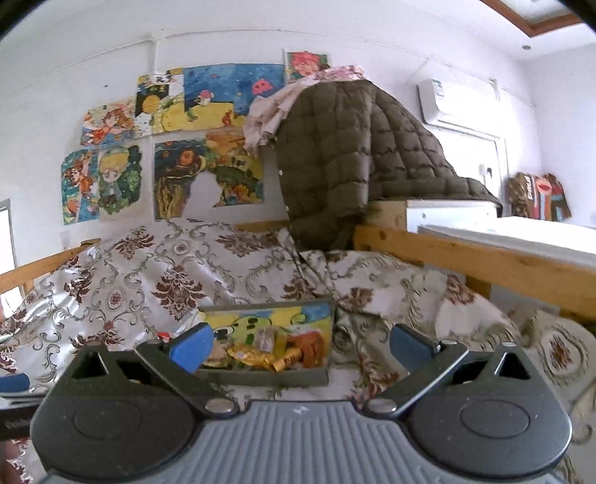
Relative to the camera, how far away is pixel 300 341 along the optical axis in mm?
457

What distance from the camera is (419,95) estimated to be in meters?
1.390

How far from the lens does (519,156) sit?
1699mm

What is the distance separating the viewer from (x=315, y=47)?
1.206m

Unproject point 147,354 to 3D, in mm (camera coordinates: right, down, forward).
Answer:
(-49, 31, 75)

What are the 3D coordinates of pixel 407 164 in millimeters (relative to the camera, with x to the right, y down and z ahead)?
(350, -310, 828)

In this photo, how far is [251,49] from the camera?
1131 mm

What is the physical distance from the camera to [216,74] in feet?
3.667

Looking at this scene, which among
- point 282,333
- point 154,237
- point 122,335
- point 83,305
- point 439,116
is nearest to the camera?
point 282,333

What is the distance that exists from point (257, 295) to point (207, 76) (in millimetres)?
1137

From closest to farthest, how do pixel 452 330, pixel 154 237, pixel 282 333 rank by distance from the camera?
pixel 452 330
pixel 282 333
pixel 154 237

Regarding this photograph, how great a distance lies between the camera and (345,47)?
124.3 centimetres

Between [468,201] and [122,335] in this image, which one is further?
[468,201]

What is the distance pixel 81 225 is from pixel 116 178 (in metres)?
0.311

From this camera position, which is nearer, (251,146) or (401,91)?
(251,146)

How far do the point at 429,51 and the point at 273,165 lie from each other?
56.48 inches

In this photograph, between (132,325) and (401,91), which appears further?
(401,91)

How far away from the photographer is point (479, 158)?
1.573 m

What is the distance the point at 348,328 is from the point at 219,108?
119.4 centimetres

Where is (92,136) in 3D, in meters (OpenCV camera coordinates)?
(-1.059, -0.618, 1.001)

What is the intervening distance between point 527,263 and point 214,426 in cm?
41.5

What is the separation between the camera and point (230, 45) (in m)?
1.100

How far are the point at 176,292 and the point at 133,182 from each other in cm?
76.7
